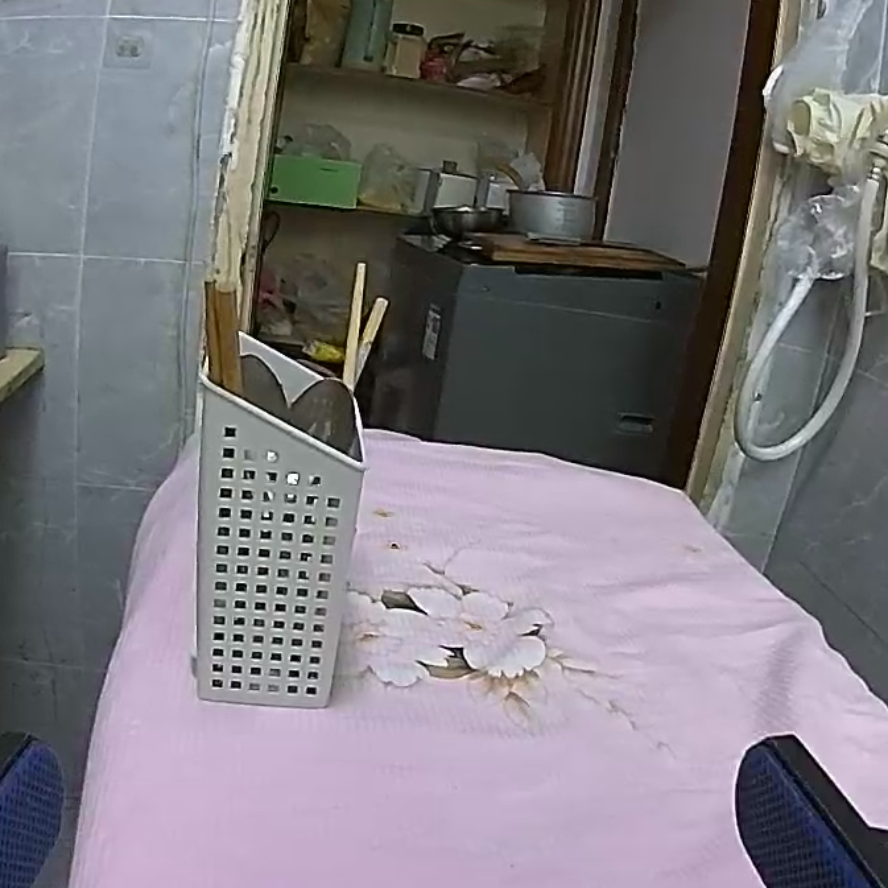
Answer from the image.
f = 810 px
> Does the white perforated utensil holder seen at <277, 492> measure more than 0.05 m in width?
yep
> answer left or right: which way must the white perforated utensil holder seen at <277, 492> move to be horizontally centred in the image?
right
